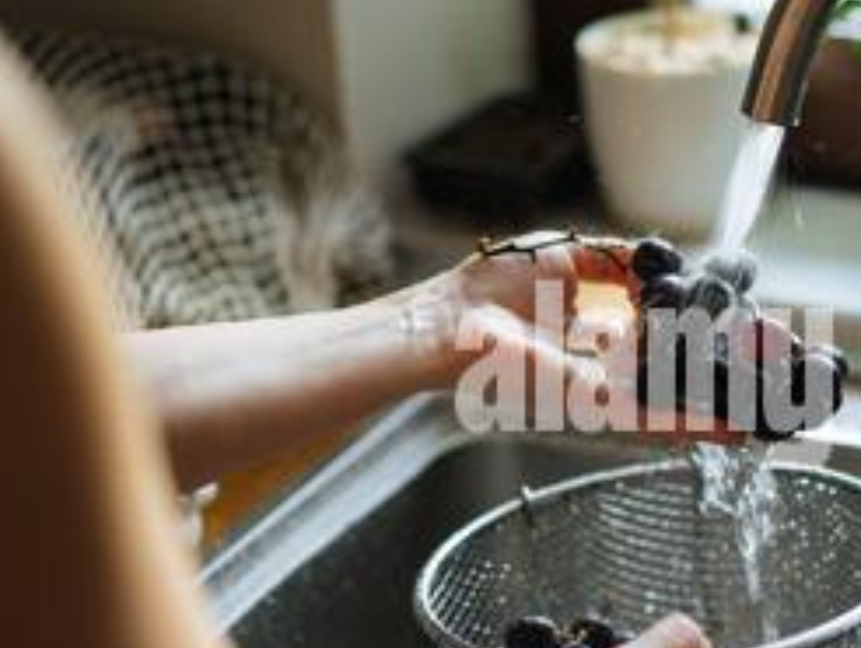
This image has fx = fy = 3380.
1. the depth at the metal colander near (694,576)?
145.6 cm
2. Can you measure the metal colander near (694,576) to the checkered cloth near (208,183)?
35.3 cm
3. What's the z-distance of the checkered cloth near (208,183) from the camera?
164.8 cm
